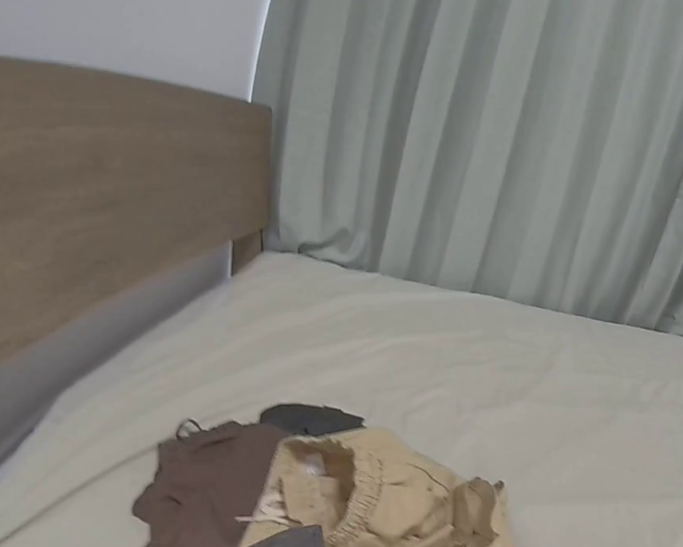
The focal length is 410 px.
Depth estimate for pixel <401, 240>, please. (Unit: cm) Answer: It's about 143.8 centimeters away.
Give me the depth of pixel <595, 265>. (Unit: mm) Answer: Looks like 1314 millimeters.
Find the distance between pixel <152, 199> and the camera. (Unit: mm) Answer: 884 millimeters.
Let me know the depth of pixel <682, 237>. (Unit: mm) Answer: The depth is 1118 millimeters.
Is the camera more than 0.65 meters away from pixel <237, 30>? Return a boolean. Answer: true
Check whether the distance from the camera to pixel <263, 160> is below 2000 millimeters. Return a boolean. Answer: true
